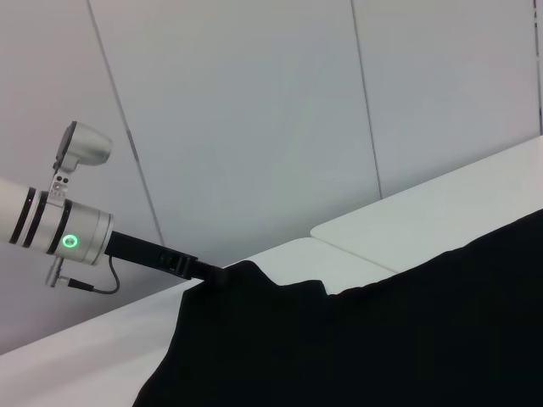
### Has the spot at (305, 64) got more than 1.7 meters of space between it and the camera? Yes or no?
no

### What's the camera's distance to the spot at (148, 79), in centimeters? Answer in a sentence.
The spot at (148, 79) has a depth from the camera of 71.1 centimeters.

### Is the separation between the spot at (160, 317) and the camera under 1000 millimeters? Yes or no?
yes

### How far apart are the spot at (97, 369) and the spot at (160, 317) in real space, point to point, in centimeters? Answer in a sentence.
In the real scene, the spot at (97, 369) and the spot at (160, 317) are separated by 10.8 centimeters, point to point.

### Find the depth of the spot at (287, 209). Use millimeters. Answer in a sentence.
The range from the camera to the spot at (287, 209) is 857 millimeters.

